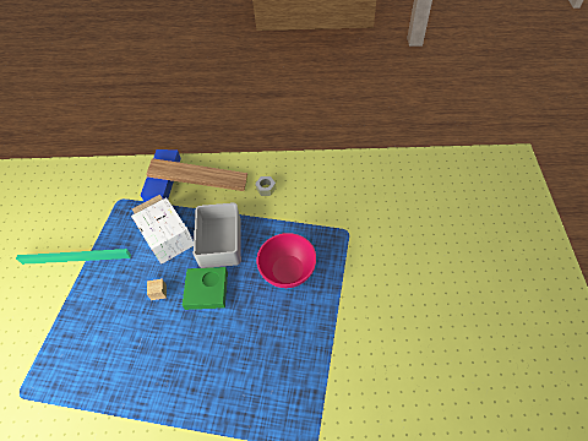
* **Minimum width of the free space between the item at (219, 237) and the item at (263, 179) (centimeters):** 7.0
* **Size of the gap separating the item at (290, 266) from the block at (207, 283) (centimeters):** 6.6
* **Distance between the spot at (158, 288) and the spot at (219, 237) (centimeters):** 15.9
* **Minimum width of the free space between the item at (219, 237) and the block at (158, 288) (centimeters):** 7.1
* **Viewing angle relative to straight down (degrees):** 34
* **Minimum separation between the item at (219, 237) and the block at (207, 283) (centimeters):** 1.0
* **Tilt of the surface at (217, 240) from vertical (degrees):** 90
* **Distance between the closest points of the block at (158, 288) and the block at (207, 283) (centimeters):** 3.8
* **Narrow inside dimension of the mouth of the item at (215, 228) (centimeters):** 7.6
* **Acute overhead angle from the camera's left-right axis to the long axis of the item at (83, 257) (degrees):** 2
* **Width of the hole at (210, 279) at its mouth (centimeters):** 3.2
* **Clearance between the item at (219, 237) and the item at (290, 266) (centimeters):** 4.1
